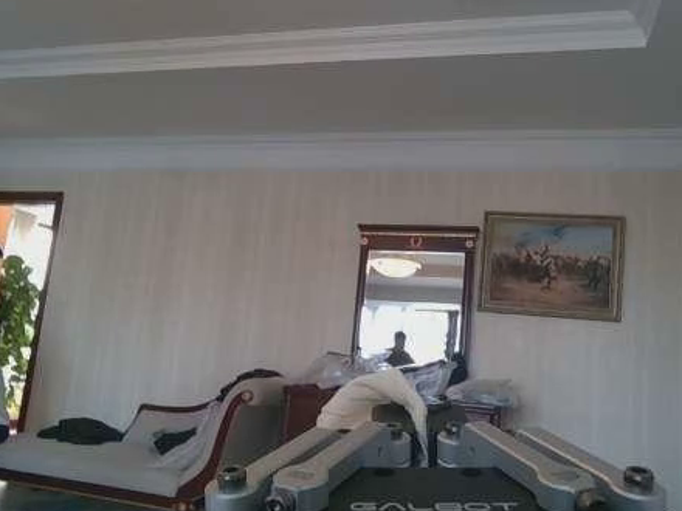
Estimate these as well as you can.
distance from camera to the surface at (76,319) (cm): 448.0
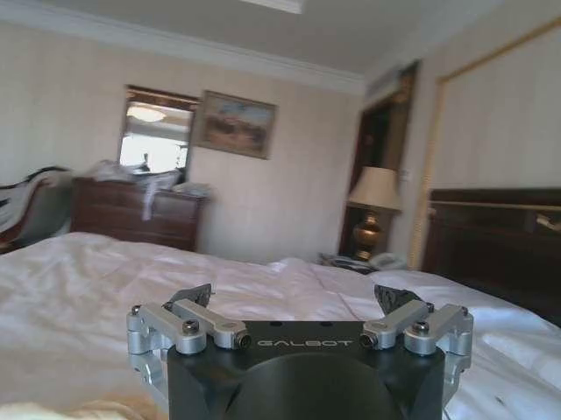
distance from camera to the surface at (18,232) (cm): 282.9
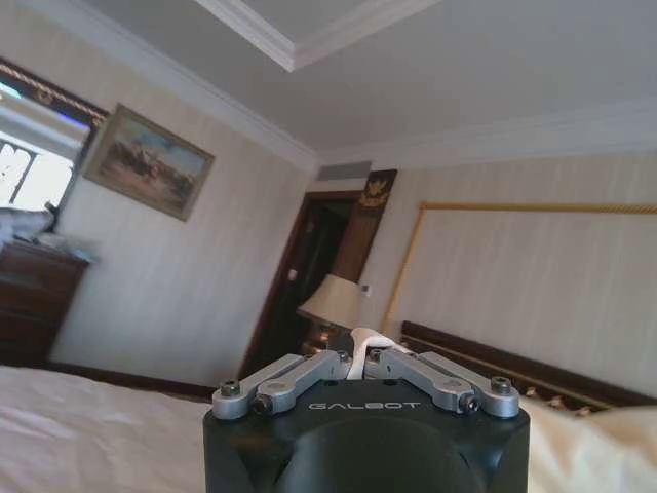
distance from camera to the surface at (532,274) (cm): 203.9
